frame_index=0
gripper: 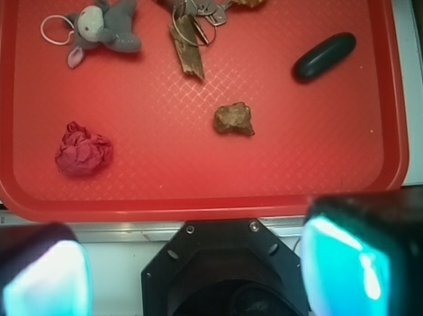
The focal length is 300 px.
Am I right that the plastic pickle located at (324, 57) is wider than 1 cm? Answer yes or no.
yes

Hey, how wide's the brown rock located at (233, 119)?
3.7 cm

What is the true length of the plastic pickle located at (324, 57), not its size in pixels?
7.8 cm

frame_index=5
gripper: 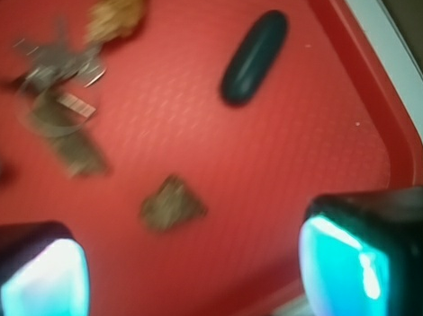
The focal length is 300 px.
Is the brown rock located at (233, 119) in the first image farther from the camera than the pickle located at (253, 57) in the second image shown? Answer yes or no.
yes

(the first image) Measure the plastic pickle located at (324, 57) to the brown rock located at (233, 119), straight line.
11.7 cm

